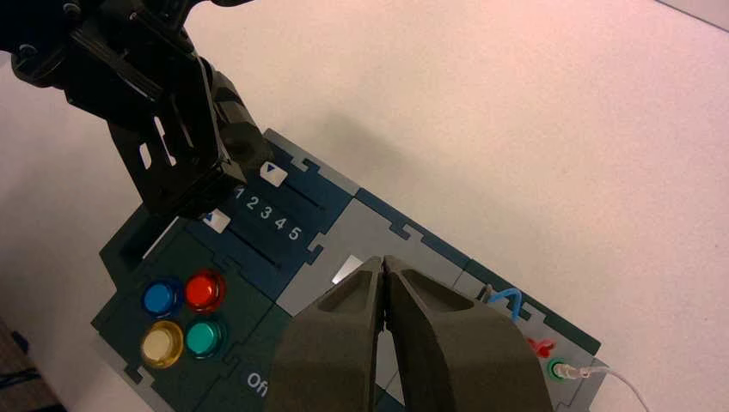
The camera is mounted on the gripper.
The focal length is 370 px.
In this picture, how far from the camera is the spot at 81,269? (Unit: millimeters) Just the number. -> 386
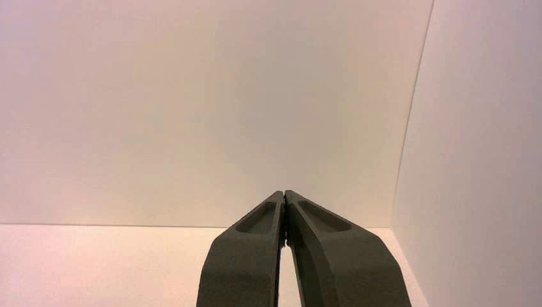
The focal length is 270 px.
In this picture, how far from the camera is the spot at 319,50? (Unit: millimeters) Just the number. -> 490
